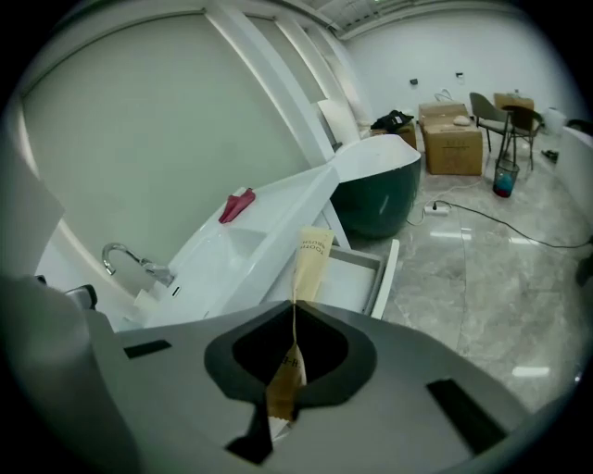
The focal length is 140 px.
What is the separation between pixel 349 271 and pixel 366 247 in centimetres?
70.8

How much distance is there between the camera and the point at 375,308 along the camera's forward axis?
219 mm

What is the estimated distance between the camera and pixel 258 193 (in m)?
0.56

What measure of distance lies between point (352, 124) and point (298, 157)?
1.18 meters

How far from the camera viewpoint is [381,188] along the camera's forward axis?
48.5 centimetres

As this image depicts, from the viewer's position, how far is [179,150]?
0.55 m

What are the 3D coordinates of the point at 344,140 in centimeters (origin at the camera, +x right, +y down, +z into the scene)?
(66.3, -134.3, 172.6)

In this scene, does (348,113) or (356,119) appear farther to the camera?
(356,119)

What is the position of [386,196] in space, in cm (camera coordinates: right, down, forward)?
(37.7, -15.9, 52.5)

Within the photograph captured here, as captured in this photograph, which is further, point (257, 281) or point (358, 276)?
point (358, 276)

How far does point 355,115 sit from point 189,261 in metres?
2.74

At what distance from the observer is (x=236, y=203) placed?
58.6cm

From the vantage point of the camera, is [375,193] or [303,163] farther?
[303,163]

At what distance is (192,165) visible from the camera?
2.002 feet

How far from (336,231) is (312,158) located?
106.8 centimetres

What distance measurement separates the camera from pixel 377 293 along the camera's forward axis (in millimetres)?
271

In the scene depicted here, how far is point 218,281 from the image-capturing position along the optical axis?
0.48 meters
